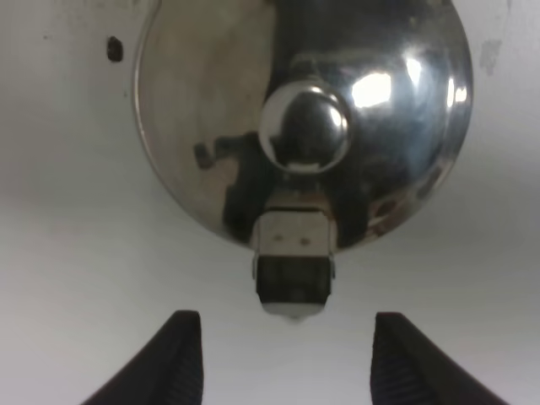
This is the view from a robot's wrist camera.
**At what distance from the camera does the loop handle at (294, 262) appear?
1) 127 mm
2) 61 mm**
1)

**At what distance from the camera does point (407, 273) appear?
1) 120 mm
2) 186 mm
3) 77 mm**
2)

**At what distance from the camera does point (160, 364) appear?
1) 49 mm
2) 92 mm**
2)

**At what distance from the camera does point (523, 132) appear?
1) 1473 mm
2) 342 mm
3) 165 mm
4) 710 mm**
3)

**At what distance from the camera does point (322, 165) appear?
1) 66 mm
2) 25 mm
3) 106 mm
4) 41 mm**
3)

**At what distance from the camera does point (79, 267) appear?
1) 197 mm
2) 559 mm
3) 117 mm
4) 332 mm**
1)

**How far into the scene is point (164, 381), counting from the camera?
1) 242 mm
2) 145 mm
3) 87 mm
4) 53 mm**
3)

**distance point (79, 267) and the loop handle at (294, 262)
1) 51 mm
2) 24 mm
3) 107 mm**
3)

